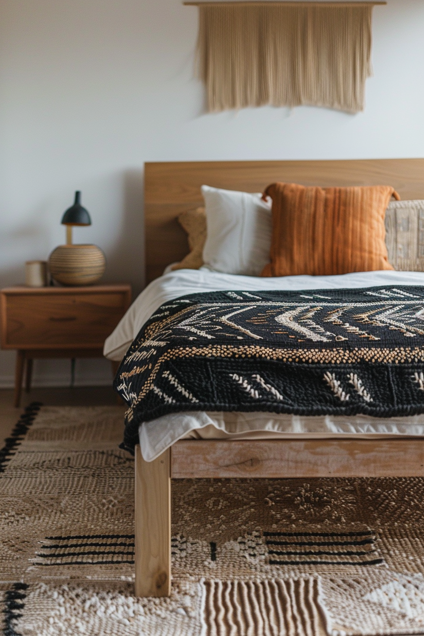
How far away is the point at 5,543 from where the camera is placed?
1.47m

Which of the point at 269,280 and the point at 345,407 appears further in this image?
the point at 269,280

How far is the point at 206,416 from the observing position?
121 cm

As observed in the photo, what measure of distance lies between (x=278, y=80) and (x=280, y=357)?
2.19 m

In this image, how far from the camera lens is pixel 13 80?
9.70ft

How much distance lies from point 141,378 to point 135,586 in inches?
17.5

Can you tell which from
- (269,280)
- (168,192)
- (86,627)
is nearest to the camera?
(86,627)

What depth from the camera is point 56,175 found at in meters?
3.03

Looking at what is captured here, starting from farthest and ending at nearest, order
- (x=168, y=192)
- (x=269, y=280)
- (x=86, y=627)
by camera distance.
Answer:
(x=168, y=192) > (x=269, y=280) > (x=86, y=627)

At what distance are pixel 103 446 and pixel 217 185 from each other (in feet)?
4.79

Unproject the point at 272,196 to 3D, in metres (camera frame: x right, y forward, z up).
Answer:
(0.27, 2.59, 0.55)

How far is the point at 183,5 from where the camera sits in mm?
2924

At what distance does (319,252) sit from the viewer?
244cm

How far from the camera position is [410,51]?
299 centimetres

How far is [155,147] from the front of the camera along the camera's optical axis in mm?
3018

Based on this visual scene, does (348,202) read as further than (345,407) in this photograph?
Yes

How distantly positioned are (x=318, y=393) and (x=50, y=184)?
89.6 inches

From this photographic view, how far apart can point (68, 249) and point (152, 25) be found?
1232mm

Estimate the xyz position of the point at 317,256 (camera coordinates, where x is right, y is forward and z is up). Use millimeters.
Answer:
(448, 2438, 259)

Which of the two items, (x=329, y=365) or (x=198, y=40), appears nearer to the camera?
(x=329, y=365)

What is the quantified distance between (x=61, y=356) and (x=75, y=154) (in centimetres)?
107

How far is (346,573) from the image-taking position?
1.32 m

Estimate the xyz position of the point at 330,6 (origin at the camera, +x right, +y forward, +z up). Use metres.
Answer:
(0.60, 2.93, 1.58)
